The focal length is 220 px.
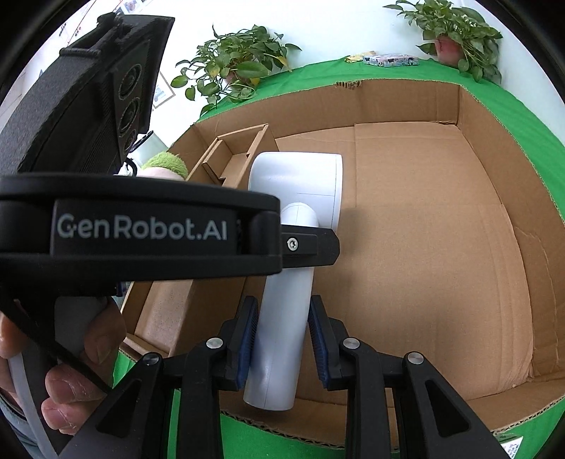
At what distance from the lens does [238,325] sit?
9.0 cm

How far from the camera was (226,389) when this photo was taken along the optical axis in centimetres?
6.5

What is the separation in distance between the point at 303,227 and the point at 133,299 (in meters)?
0.160

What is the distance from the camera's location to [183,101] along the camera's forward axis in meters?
1.035

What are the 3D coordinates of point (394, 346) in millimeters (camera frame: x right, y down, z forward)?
(77, 69, 123)

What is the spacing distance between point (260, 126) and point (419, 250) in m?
0.215

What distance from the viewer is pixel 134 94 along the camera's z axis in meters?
0.074

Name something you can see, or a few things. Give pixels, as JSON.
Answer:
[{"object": "green-covered worktop", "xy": [509, 106]}]

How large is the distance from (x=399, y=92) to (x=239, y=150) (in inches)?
9.37

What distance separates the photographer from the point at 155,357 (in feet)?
0.210

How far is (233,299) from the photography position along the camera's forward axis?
0.172 meters

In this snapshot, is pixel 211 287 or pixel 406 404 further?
pixel 211 287

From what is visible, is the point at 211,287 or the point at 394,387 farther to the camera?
the point at 211,287

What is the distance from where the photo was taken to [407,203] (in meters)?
0.178

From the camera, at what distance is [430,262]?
142mm

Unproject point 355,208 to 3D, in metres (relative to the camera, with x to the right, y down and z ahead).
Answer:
(0.070, -0.035, 0.197)

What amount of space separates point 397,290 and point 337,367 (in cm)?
10.1

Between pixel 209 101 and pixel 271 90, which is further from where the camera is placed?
pixel 209 101
